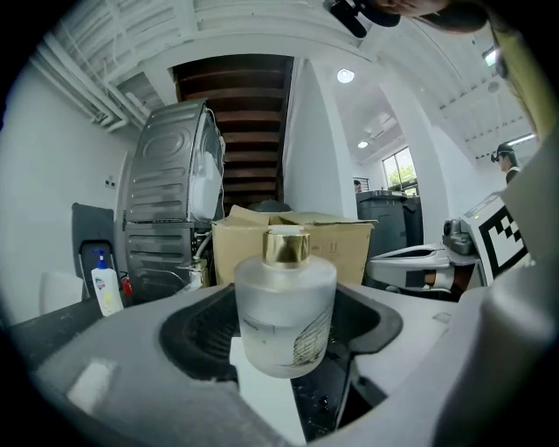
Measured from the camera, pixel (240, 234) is 35 cm away.
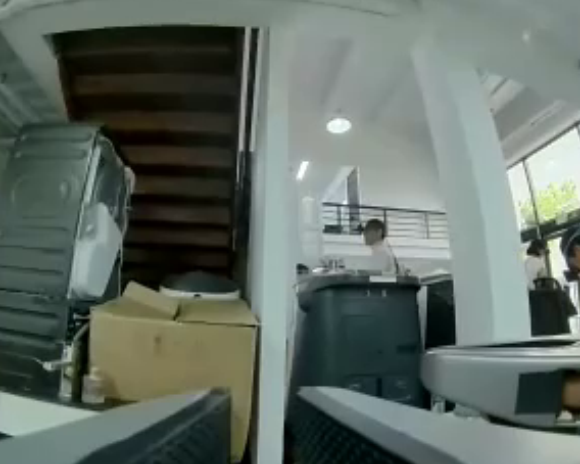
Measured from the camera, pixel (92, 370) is 73 cm away.
